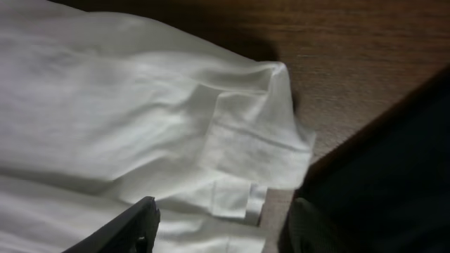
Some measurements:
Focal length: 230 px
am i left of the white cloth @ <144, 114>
No.

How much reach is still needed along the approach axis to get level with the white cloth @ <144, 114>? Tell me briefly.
2.4 in.

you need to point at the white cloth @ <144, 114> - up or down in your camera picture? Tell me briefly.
Up, toward the white cloth @ <144, 114>.

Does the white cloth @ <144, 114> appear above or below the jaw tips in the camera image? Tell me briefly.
The white cloth @ <144, 114> appears above the jaw tips in the camera image.

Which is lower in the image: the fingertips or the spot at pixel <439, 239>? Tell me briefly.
The spot at pixel <439, 239> is lower in the image.

